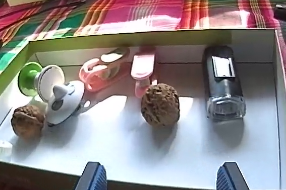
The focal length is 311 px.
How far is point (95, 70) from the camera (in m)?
0.258
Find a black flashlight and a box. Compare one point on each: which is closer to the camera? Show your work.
Black flashlight: at (223, 85), depth ≈ 21.6 cm
Box: at (285, 107), depth ≈ 18.3 cm
Depths: 18.3 < 21.6
Closer: box
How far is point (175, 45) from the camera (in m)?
0.264
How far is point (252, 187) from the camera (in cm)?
17.5
